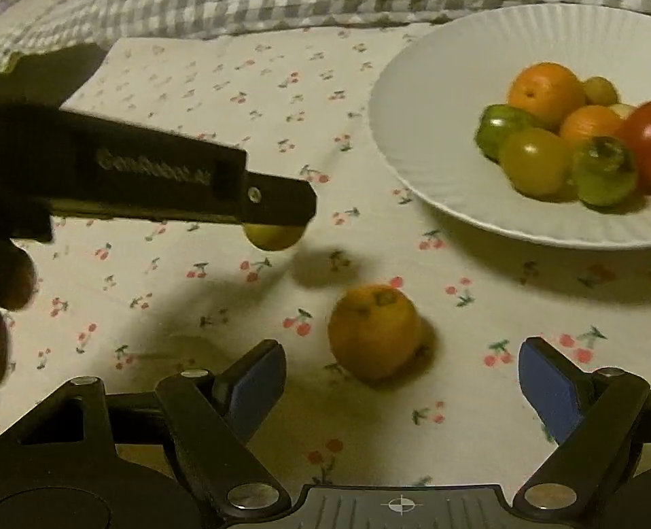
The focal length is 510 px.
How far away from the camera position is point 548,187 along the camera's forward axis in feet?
0.635

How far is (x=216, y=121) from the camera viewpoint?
36.4 cm

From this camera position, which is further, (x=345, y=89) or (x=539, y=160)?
(x=345, y=89)

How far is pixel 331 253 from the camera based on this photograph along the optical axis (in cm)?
24.2

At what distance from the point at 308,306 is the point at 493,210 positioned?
0.090 metres

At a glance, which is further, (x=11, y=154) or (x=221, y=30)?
(x=221, y=30)

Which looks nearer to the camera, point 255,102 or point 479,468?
point 479,468

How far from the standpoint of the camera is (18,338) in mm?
269

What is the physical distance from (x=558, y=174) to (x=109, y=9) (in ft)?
2.018

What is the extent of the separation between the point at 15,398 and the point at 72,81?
59.8 cm

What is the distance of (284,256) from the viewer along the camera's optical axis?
0.249 meters

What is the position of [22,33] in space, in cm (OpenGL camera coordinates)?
(-59.3, 41.1, -76.4)

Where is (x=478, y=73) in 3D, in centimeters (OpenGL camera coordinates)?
(8.7, 11.2, -27.2)

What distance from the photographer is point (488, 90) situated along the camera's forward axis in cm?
26.8

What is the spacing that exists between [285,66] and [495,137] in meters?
0.227

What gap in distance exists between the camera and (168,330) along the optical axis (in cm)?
23.5

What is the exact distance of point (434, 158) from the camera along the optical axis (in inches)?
8.88
